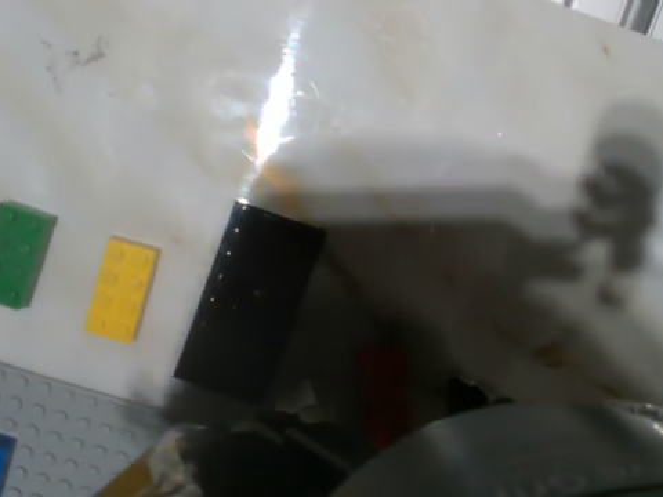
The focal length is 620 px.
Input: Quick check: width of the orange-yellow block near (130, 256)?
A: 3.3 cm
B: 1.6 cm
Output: B
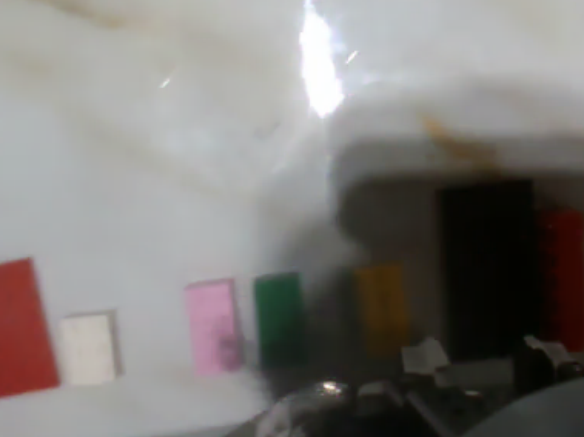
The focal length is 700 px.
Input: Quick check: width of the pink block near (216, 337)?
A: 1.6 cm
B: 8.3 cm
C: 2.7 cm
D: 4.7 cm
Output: A
